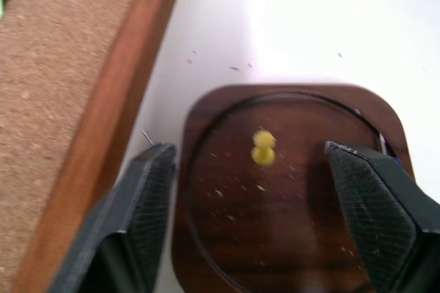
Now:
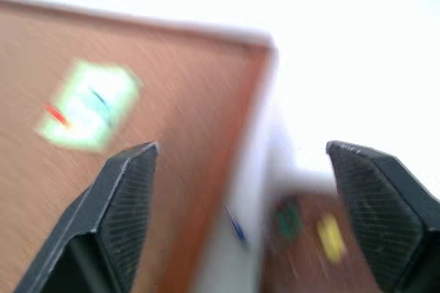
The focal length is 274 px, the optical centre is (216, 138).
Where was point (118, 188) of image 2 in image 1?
on the gripper
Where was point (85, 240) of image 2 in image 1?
on the gripper
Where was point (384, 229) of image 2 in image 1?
on the gripper
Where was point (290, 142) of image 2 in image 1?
[196, 31]
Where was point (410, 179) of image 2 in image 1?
on the gripper
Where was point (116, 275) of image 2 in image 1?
on the gripper
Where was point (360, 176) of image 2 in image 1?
on the gripper
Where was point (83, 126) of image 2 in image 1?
out of view
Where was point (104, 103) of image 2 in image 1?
out of view
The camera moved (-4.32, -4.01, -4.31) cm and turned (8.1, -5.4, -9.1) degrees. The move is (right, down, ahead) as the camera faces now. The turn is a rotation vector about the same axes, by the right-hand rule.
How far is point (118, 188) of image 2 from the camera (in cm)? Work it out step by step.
Same point in image 1: it moves with the camera, so can't triangulate
Depth by eye ≈ 6.7 cm
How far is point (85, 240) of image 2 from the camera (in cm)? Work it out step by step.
Same point in image 1: it moves with the camera, so can't triangulate
Depth by eye ≈ 5.8 cm
